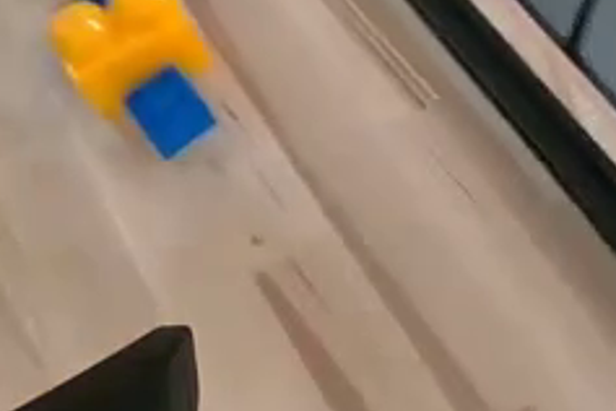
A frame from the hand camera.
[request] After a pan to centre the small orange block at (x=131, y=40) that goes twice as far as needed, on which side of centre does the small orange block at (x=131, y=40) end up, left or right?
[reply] Right
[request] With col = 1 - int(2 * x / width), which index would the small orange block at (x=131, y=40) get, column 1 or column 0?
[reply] Column 1
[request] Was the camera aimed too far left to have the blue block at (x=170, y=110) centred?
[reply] No
